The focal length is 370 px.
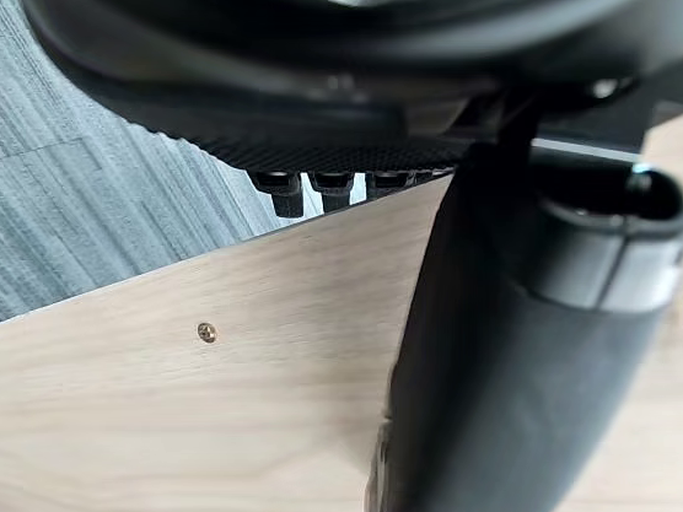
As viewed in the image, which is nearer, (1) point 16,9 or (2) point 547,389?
(2) point 547,389

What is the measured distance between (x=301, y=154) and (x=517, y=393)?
0.055m

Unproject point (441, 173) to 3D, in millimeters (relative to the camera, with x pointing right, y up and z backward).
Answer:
(27, 22, -100)

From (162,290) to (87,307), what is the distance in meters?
0.043

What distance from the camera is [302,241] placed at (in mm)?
117

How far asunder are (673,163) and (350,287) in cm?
8.6

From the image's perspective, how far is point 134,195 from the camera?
2.925 ft

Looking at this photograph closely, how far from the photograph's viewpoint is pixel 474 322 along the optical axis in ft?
0.173

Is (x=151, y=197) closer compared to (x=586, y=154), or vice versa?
(x=586, y=154)

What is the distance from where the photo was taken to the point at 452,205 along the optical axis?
5.7 centimetres

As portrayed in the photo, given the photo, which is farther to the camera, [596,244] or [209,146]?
[209,146]

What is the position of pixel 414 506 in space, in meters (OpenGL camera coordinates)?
(0.014, -0.047, -0.066)

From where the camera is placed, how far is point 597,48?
1.72 inches

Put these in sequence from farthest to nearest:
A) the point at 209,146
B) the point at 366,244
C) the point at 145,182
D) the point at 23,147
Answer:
the point at 145,182 > the point at 23,147 > the point at 366,244 > the point at 209,146

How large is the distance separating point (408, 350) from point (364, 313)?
5.1 centimetres

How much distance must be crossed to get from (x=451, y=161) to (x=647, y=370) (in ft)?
0.260

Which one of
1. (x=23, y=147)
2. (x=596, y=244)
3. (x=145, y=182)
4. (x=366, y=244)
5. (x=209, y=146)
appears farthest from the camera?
(x=145, y=182)

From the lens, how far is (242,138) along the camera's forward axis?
62 millimetres

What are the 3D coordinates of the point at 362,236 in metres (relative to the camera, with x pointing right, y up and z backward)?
(0.006, 0.006, -0.109)

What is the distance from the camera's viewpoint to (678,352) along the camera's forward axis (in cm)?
8.9

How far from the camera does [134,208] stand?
0.890 meters

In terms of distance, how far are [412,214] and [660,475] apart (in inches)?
4.09

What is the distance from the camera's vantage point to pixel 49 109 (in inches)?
30.29
